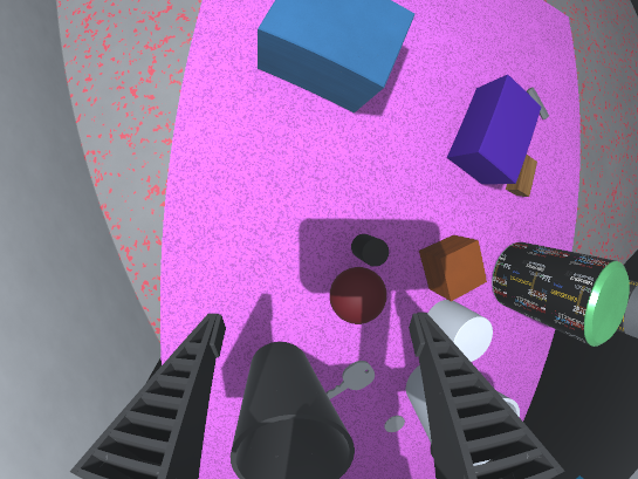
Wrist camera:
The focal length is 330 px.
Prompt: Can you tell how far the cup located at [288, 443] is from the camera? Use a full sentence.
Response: In this image, the depth of the cup located at [288, 443] is roughly 20.1 centimetres.

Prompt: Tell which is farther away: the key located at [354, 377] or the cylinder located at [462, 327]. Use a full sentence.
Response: Of the key located at [354, 377] and the cylinder located at [462, 327], the more remote from the camera is the key.

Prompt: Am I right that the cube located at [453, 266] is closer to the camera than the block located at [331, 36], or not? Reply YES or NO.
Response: NO

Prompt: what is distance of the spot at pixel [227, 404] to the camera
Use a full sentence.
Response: The camera depth at the spot at pixel [227, 404] is 26.0 centimetres.

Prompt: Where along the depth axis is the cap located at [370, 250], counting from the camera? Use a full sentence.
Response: Along the camera's viewing axis, the cap located at [370, 250] is 23.1 centimetres out.

